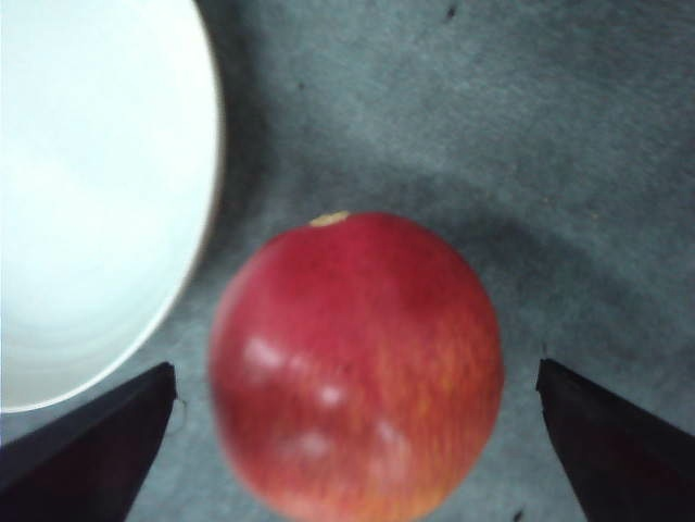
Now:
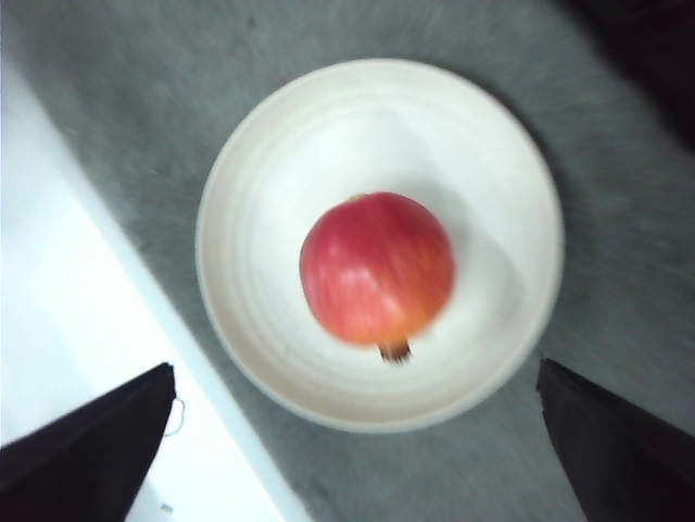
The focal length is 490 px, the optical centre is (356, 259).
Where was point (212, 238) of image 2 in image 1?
out of view
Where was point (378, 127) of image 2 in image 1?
out of view
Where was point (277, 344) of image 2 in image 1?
out of view
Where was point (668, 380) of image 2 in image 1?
[452, 152]
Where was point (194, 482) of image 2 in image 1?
out of view
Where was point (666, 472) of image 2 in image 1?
on the gripper
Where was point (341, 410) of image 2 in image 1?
[46, 383]
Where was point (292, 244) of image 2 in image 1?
out of view
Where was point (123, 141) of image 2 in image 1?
out of view
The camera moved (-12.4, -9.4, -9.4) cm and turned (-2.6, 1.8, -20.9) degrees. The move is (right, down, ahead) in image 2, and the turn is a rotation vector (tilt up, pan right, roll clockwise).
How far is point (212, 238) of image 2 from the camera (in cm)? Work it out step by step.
In image 1: out of view, so can't triangulate
Depth by eye ≈ 29.5 cm
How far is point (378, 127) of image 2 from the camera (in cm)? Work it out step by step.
In image 1: out of view, so can't triangulate
Depth by eye ≈ 28.4 cm
